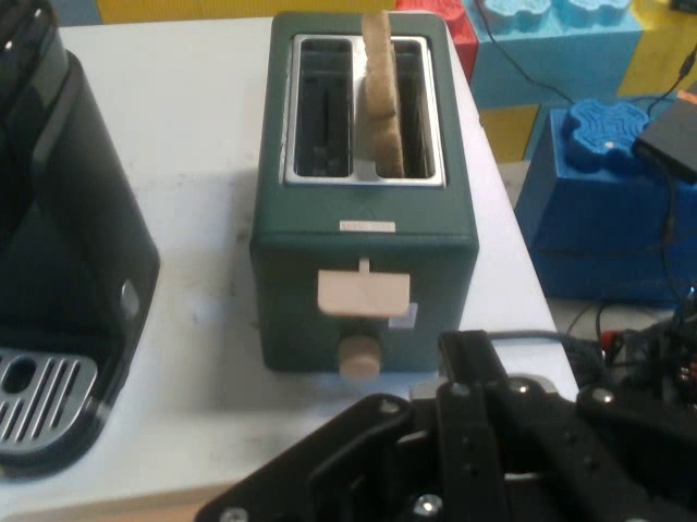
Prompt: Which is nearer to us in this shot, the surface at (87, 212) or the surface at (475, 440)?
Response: surface at (475, 440)

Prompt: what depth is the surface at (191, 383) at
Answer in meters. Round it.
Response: 0.48

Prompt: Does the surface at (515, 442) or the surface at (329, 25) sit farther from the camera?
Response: surface at (329, 25)

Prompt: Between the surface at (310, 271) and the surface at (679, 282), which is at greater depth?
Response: surface at (679, 282)

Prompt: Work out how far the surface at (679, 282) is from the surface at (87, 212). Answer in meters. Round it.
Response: 1.04

